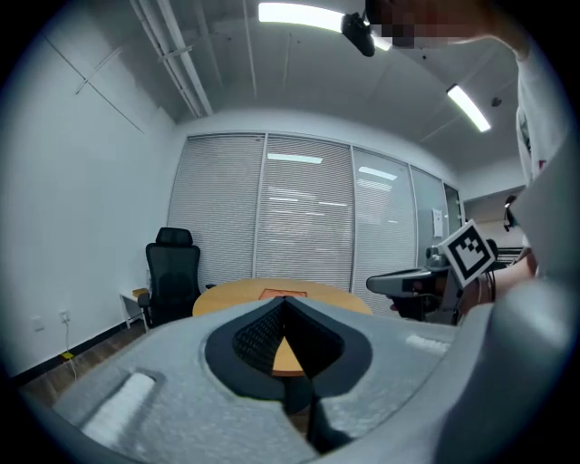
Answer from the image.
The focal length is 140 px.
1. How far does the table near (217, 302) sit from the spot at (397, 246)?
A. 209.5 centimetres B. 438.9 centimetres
A.
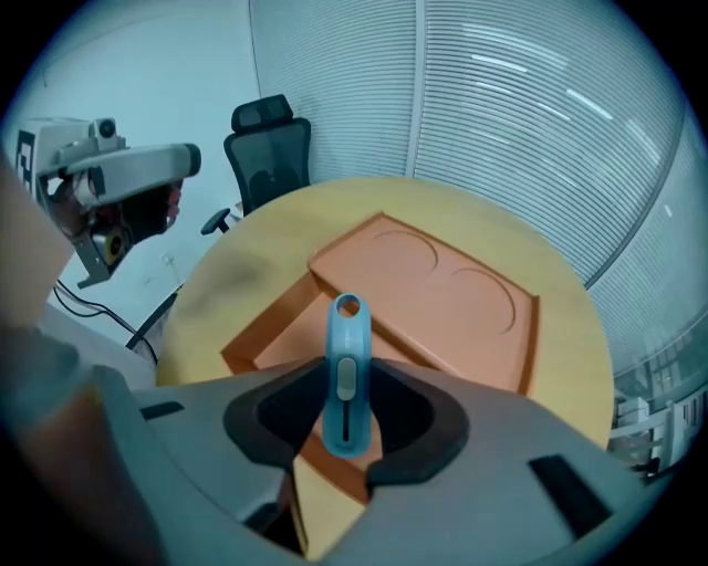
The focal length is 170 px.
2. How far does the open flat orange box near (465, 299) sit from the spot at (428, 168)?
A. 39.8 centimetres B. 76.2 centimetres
B.
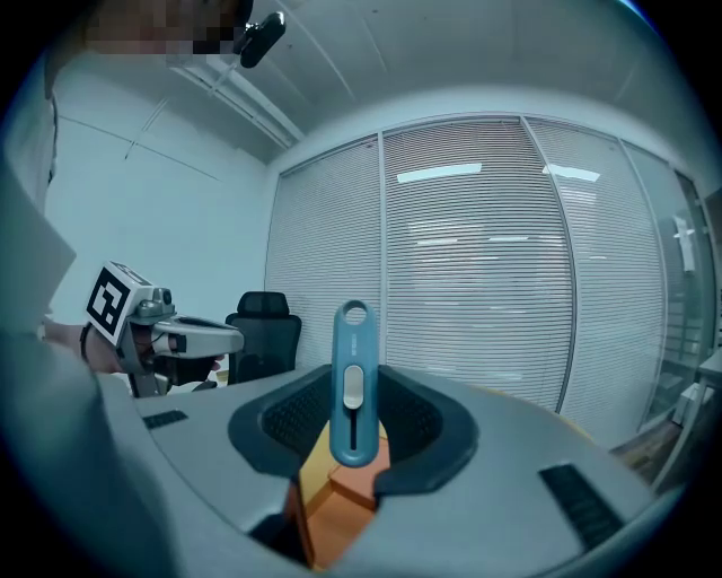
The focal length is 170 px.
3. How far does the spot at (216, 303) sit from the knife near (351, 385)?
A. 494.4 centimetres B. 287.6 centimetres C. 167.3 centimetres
C.
